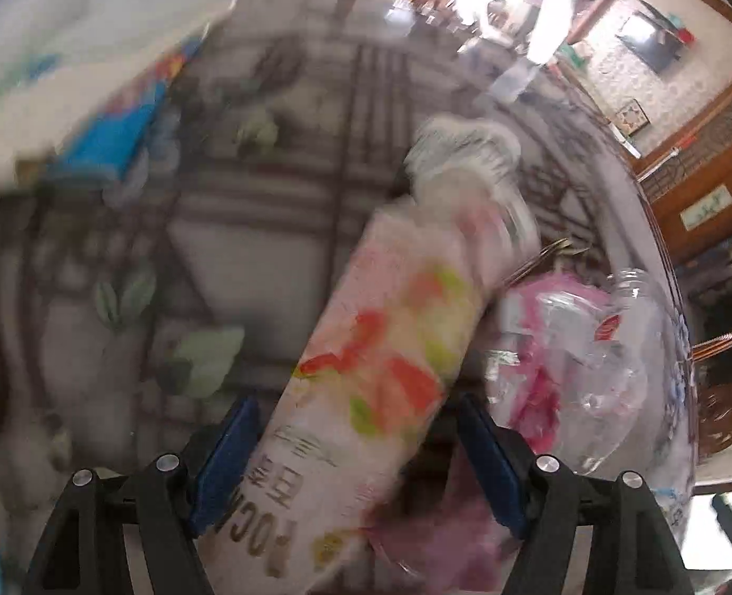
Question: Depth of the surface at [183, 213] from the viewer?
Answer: The camera is 0.137 m from the surface at [183, 213].

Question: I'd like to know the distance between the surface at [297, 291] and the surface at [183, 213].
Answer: About 0.071 m, straight-line.

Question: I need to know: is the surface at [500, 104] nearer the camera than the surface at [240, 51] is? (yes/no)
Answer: No.

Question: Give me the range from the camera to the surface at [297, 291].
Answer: I'd estimate 0.140 m.

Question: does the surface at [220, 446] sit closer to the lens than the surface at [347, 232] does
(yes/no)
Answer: Yes.

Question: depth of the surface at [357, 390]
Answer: Roughly 0.093 m.

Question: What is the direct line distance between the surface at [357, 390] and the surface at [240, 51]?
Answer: It's about 0.278 m.

